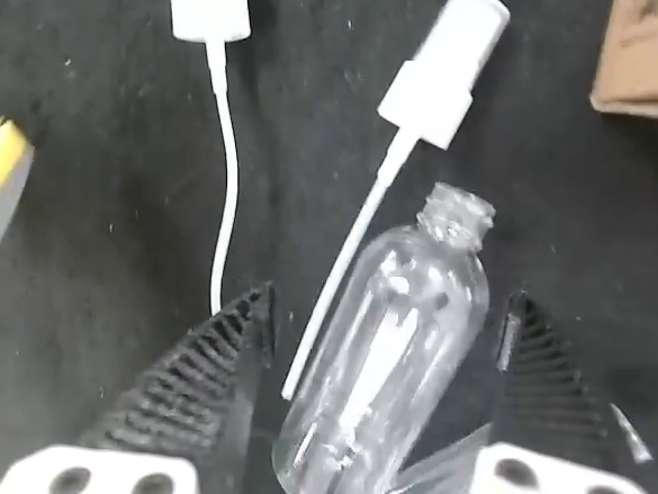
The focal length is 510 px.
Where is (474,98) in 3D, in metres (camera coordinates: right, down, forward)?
(0.044, -0.045, 0.155)

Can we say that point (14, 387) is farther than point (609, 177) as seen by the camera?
Yes

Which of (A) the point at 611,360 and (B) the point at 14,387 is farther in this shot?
(B) the point at 14,387

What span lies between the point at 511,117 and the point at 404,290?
62 millimetres

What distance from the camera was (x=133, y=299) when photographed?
20.0cm

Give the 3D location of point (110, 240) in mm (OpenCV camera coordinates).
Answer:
(-82, -3, 193)

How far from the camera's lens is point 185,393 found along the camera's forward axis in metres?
0.094

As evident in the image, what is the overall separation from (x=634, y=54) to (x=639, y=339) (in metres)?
0.092

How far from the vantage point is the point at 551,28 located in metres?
0.146

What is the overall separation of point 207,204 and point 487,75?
0.334ft

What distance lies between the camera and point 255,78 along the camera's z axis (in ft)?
0.541

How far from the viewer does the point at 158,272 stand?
19.4cm

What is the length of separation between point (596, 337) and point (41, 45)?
0.692 ft

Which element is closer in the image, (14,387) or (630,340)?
(630,340)

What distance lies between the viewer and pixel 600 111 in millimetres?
150

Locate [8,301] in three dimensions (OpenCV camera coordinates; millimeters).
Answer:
(-132, 22, 211)

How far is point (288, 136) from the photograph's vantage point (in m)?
0.168

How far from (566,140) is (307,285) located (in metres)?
0.096

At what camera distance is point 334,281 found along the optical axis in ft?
0.555

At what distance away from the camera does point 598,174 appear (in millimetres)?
155

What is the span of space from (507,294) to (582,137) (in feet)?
0.175
